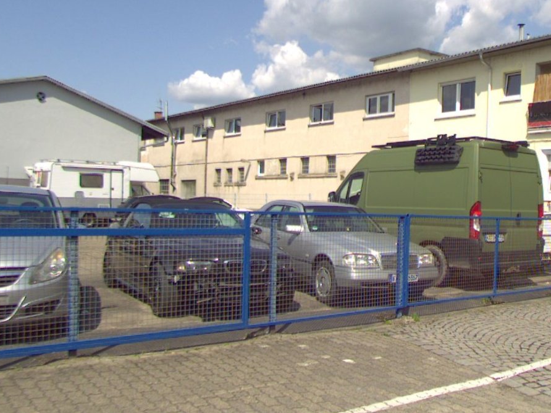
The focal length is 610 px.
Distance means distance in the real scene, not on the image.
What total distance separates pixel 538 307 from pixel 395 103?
64.4 ft

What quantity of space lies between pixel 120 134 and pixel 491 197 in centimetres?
2839

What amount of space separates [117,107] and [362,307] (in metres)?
29.8

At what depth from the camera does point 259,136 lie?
36.0 meters

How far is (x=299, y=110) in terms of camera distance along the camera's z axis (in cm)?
3290

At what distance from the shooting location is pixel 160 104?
195ft

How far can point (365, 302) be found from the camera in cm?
874

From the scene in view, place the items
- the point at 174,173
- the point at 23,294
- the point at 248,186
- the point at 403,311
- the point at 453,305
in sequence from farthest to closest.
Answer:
1. the point at 174,173
2. the point at 248,186
3. the point at 453,305
4. the point at 403,311
5. the point at 23,294

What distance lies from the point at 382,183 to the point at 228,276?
5.33 m

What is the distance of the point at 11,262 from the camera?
5862mm

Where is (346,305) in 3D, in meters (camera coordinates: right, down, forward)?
(1.00, 1.35, 8.56)

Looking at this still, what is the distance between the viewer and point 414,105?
85.5ft

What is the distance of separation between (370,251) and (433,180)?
304 cm

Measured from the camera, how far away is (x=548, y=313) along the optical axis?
25.9ft

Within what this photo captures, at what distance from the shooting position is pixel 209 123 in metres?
40.2

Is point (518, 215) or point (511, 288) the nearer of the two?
point (518, 215)

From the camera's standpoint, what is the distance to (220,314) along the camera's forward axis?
7723mm

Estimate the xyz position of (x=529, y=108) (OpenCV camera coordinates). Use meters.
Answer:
(9.15, -3.41, 21.35)

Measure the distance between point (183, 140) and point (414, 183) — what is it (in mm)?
34678

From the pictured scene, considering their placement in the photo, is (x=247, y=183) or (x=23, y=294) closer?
(x=23, y=294)

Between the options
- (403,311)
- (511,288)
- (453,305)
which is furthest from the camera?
(511,288)

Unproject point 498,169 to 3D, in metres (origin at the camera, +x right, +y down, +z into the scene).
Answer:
(3.81, -0.61, 10.16)

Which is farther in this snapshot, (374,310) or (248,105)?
(248,105)
